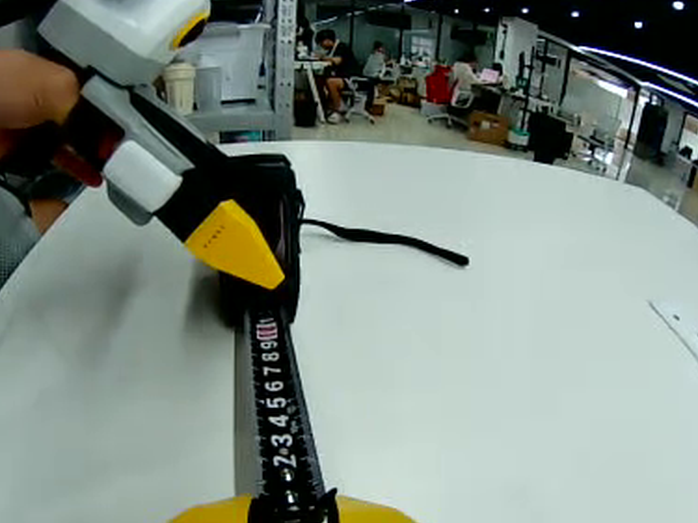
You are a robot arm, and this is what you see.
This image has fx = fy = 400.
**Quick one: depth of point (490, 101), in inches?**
176.3 in

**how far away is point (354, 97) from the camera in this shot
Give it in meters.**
4.341 m

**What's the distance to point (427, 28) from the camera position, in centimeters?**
551.8 cm

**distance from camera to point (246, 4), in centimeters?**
189.5 cm

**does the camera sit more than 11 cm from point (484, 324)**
Yes

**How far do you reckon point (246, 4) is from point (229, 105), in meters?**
1.315 m

